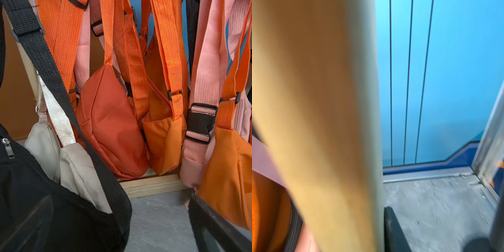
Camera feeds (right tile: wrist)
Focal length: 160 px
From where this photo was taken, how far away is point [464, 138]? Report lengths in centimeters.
It's roughly 46.6 centimeters from the lens.

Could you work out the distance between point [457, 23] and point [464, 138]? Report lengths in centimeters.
Best guess: 28.3 centimeters.

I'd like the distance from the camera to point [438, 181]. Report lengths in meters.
Approximately 0.459 meters.

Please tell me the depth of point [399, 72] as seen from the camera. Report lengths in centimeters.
About 33.9 centimeters.

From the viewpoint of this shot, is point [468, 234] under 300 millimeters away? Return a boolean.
False

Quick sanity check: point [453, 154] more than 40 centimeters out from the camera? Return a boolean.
True

